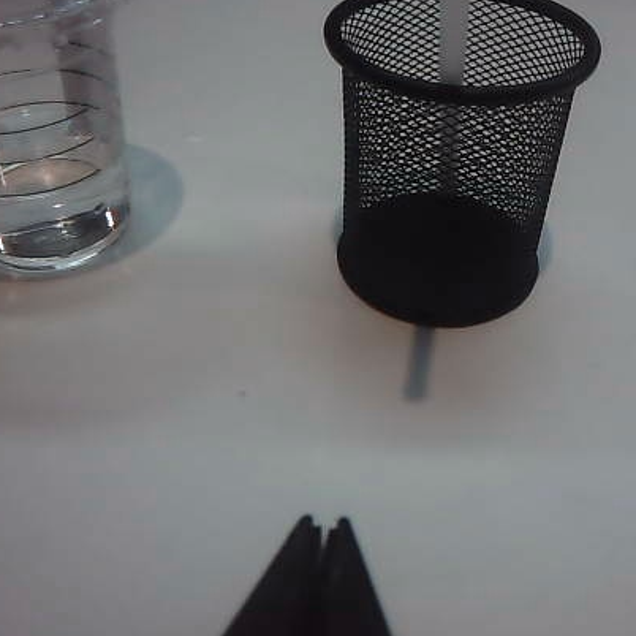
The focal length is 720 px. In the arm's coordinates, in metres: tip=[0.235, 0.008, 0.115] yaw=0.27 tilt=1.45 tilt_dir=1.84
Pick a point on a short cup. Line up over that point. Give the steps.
Short cup: at (19, 97)
Spot straight below the gripper: below the picture
Error right in the picture ≈ -0.113 m
Error up in the picture ≈ 0.159 m
Picture right, in the arm's axes = (cos(yaw), sin(yaw)) = (cos(0.27), sin(0.27)) = (0.964, 0.267)
Picture up, in the arm's axes = (-sin(yaw), cos(yaw)) = (-0.267, 0.964)
Move = error right × picture right + error up × picture up = -0.113 × (0.964, 0.267) + 0.159 × (-0.267, 0.964) = (-0.151, 0.123) m
Goal = tip + move = (0.235, 0.008) + (-0.151, 0.123) = (0.084, 0.131) m
Length of the move = √((-0.151)² + 0.123²) = 0.195 m
Lined up before the move (within 0.02 m)? 0.195 ≥ 0.02, so no
